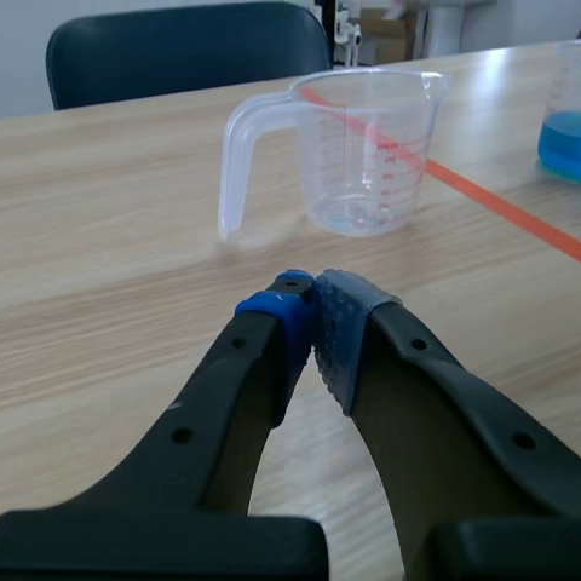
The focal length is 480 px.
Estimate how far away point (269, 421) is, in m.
0.12
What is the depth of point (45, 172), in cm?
42.8
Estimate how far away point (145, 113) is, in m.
0.56
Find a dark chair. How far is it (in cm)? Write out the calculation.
Pixel: (185, 51)
Edges: (46, 67), (322, 27)
Size in pixels = sqrt((322 - 46)^2 + (67 - 27)^2) = 279 px
True size: about 43.4 cm
Distance = focal length * true size / size in pixels = 480 * 43.4 / 279 = 74.7 cm
